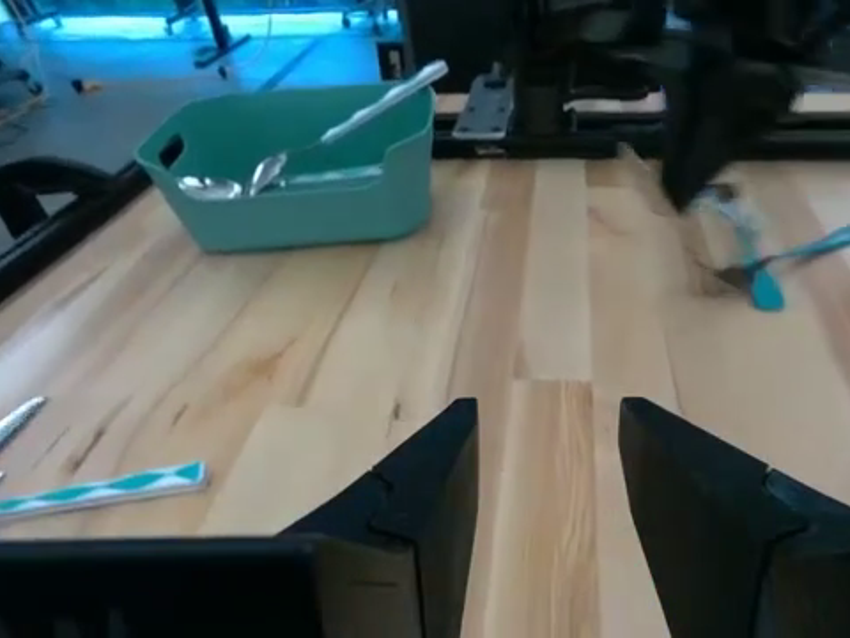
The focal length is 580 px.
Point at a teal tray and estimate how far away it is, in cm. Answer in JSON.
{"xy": [231, 130], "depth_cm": 47.2}
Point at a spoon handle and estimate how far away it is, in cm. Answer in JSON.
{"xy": [431, 73], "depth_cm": 45.5}
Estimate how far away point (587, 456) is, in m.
0.272
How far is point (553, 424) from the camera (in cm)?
28.8
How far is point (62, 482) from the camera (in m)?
0.271
